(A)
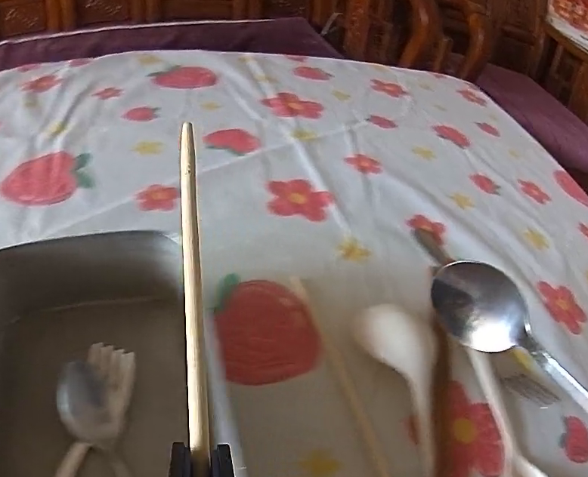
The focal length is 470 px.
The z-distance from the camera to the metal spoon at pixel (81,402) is 188 mm.
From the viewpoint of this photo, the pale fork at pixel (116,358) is 205 mm away.
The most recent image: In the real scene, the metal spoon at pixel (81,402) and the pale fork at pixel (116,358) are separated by 28 mm, point to point.
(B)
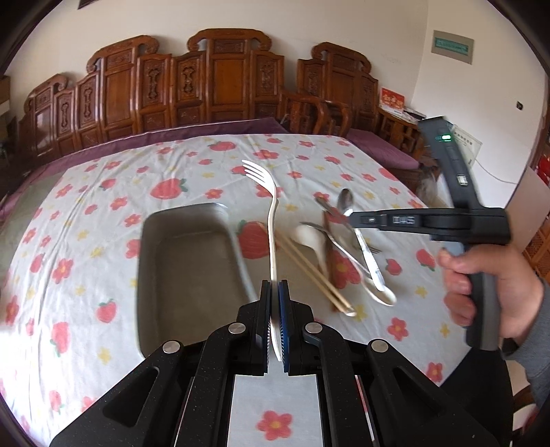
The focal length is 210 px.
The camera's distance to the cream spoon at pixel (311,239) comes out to 304 mm.
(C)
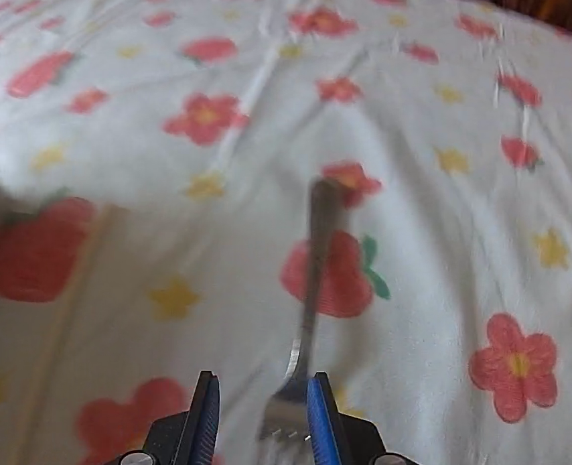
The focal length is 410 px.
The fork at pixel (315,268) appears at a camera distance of 204 mm.
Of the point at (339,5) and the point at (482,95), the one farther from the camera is the point at (339,5).
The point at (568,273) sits 206 mm from the camera.
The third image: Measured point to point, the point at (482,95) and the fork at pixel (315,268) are 225 mm apart.
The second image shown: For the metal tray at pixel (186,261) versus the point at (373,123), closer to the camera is the metal tray at pixel (186,261).
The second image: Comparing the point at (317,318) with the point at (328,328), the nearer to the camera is the point at (328,328).
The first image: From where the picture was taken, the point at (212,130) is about 438 mm away.
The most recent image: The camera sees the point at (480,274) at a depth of 204 mm.
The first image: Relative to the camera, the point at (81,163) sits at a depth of 370 mm.
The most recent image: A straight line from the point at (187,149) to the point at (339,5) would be 268 mm long.
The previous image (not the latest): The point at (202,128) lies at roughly 1008 mm from the camera.
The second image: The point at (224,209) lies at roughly 284 mm from the camera.
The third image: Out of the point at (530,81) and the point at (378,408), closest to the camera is the point at (378,408).
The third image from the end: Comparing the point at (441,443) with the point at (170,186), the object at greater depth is the point at (170,186).
